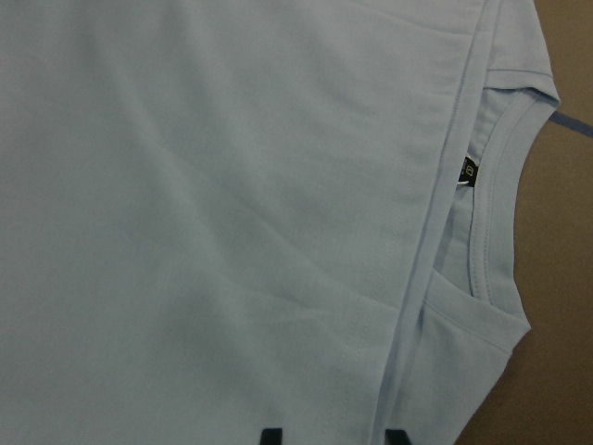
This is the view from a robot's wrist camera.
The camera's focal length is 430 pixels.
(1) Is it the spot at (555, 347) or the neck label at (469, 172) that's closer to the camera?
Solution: The spot at (555, 347).
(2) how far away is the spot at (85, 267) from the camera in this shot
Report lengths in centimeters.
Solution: Approx. 21.8 cm.
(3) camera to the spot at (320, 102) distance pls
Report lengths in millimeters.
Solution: Approx. 277 mm.
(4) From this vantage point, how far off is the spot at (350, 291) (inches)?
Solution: Approx. 8.7 in.
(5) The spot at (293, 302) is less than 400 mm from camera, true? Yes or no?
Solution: Yes.
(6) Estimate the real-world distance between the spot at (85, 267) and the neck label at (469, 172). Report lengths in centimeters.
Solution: Approx. 22.2 cm.
